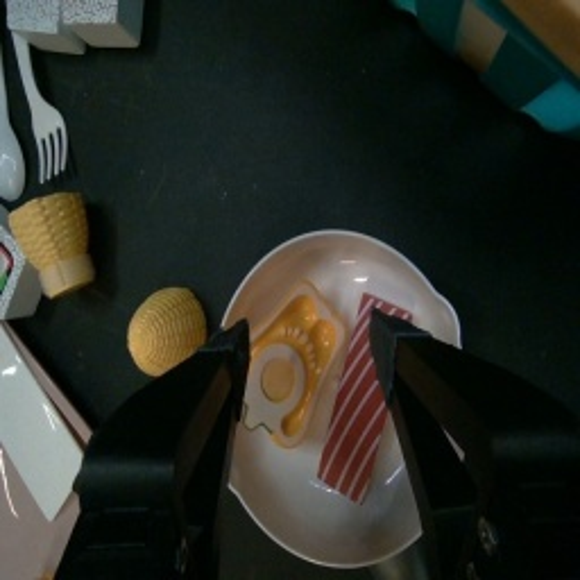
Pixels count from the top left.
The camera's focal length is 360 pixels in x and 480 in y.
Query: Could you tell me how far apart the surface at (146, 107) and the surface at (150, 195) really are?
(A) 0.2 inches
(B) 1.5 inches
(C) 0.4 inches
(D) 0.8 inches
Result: B
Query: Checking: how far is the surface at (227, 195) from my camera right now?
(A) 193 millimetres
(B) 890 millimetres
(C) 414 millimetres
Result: A
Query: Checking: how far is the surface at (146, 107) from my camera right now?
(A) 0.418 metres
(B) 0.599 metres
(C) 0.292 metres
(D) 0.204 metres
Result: D
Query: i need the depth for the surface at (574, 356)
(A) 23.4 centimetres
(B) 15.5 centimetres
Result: B
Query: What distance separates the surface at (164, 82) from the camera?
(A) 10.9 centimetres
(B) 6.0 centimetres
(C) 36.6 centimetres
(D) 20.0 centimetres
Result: D
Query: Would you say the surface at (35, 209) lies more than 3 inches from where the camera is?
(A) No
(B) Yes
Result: B
